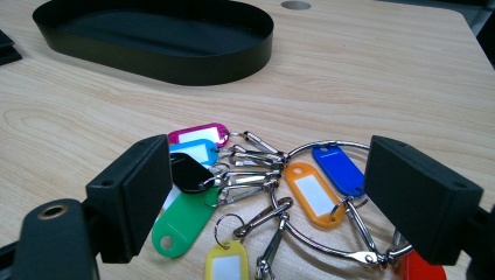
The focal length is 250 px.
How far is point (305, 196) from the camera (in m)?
0.152
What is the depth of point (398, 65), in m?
0.275
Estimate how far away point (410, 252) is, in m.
0.121
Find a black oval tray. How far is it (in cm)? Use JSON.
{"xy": [175, 67], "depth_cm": 22.9}
